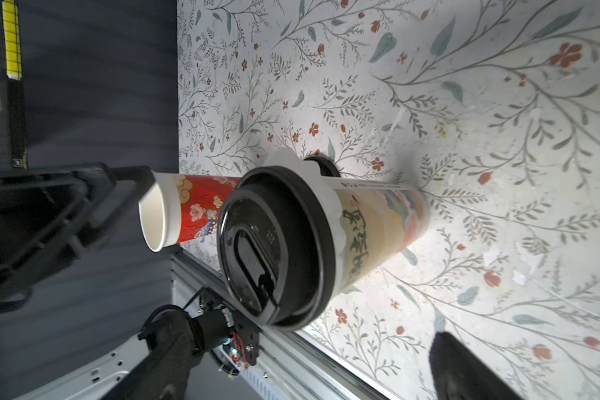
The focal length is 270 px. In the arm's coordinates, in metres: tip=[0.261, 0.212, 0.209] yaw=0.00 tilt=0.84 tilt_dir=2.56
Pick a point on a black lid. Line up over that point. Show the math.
Black lid: at (274, 235)
Where the gripper would land: (469, 249)
Gap right in the image ~ -0.044 m
Gap up in the image ~ 0.030 m
Image right, in the arm's axes = (cos(yaw), sin(yaw)) = (cos(0.00), sin(0.00)) = (1.000, 0.000)
Image up, in the arm's axes = (-sin(yaw), cos(yaw)) = (0.000, 1.000)
Move = gap right * image right + gap up * image up = -0.044 * (1.000, 0.000) + 0.030 * (0.000, 1.000) = (-0.044, 0.030) m
New position = tip + move = (0.261, 0.212) + (-0.044, 0.030) = (0.217, 0.242) m
Distance to move = sqrt((-0.044)**2 + 0.030**2) = 0.053 m
Lined up before the move (within 0.02 m)? 0.053 >= 0.02, so no
